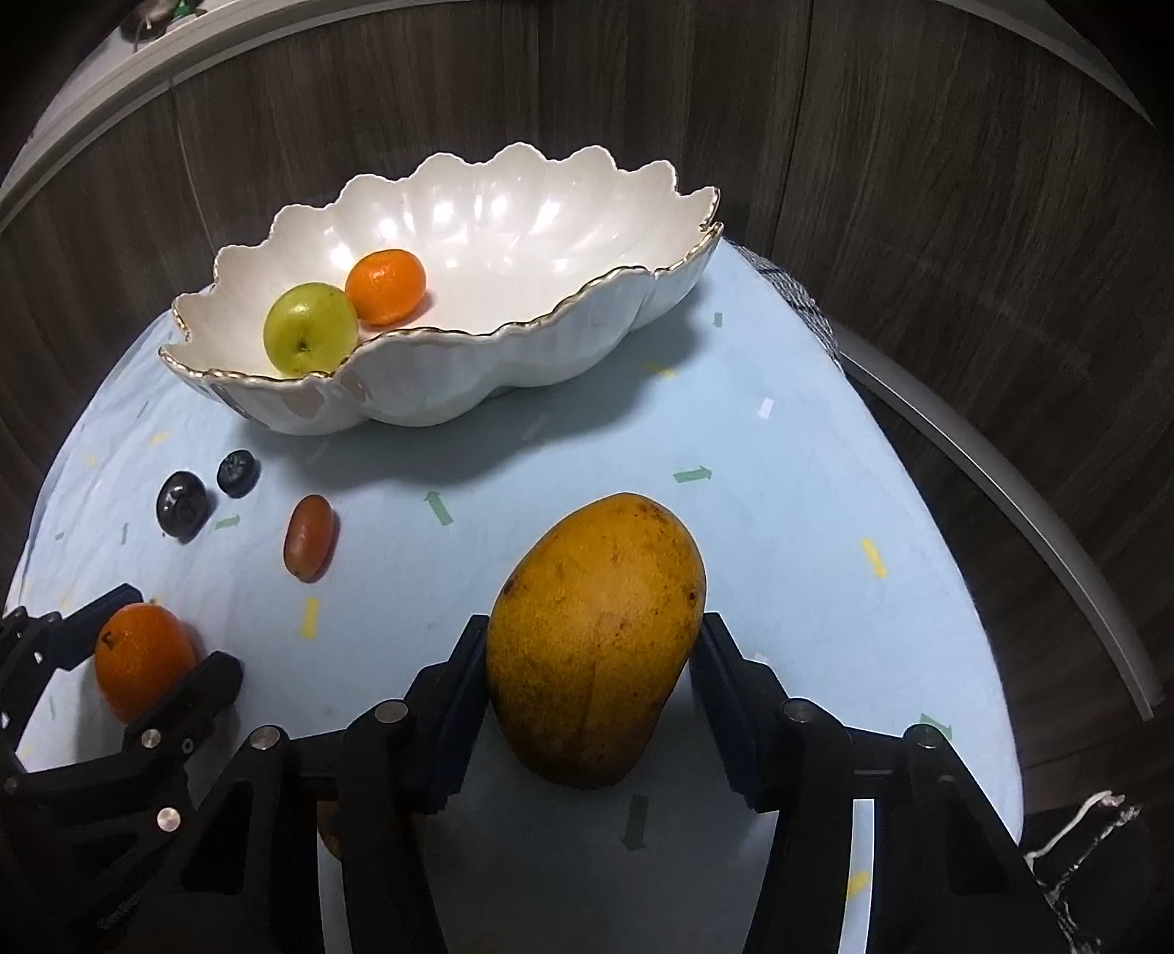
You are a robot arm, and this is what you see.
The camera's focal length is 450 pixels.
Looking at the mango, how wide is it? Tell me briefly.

It measures about 46 millimetres.

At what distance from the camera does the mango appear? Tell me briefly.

95 millimetres or so.

